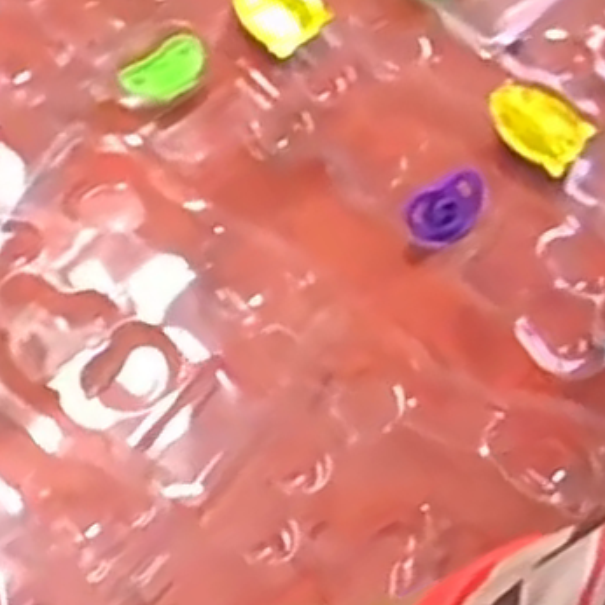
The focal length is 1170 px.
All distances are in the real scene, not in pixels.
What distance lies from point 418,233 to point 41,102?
20.9cm

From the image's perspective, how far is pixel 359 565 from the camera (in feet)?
1.68

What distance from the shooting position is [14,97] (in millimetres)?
616

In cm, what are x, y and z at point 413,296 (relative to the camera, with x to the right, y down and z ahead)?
(5.4, -0.3, 57.1)

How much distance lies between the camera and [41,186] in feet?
1.93

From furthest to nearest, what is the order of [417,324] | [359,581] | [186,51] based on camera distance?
[186,51] → [417,324] → [359,581]

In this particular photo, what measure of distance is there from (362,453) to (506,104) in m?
0.21

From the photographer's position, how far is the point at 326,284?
0.56 metres

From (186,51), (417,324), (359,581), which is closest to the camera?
(359,581)

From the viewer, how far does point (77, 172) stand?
59.2 centimetres

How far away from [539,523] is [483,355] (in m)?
0.08

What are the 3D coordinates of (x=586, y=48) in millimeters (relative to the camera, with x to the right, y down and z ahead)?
(150, -134, 638)

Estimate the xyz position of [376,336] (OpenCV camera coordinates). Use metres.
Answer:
(0.035, 0.016, 0.558)

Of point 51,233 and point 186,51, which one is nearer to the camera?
point 51,233

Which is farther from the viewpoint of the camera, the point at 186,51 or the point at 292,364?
the point at 186,51

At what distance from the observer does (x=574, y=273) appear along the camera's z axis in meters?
0.57

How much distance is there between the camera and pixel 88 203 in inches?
22.92

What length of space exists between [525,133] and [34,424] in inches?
11.21

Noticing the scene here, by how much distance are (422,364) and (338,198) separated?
0.312 feet

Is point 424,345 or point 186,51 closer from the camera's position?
point 424,345

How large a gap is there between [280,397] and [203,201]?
0.365ft

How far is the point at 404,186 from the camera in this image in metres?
0.60

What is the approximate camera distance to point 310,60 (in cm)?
62.6
